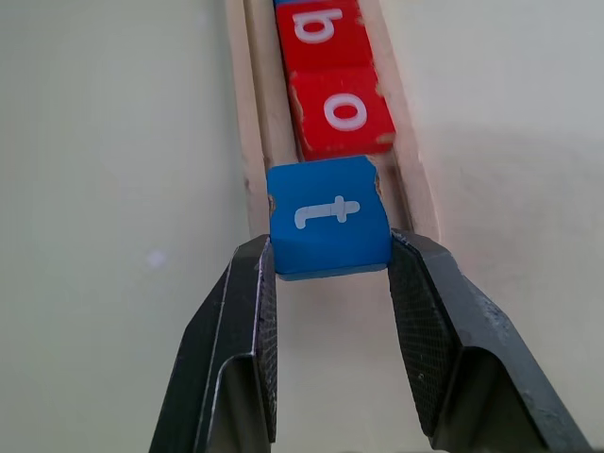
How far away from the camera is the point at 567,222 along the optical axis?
0.406ft

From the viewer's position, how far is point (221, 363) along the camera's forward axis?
0.058 meters

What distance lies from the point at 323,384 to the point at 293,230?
0.038 metres

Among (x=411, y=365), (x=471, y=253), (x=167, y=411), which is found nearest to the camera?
(x=167, y=411)

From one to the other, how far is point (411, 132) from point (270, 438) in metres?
0.106

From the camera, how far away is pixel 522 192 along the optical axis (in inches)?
4.99

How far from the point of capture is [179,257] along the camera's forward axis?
0.120 m

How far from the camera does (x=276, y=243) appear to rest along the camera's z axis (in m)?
0.095

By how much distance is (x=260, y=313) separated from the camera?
66 millimetres

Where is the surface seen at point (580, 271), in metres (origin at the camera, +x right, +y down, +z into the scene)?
(0.092, 0.015, 0.119)

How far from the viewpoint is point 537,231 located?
0.402 feet

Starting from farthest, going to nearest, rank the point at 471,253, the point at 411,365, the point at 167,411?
1. the point at 471,253
2. the point at 411,365
3. the point at 167,411

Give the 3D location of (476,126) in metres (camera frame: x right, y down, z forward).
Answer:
(0.065, -0.036, 0.134)

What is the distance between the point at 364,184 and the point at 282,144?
4.0 cm

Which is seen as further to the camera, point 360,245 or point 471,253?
point 471,253

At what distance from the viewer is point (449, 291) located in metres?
0.066

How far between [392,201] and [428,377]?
67 millimetres

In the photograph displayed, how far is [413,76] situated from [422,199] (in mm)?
50

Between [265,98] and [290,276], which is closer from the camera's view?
[290,276]

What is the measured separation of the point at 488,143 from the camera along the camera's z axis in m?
0.132

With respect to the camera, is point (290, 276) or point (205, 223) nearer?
point (290, 276)

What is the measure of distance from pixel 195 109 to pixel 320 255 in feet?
0.260

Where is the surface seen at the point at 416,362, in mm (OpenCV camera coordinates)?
(24, 28, 75)
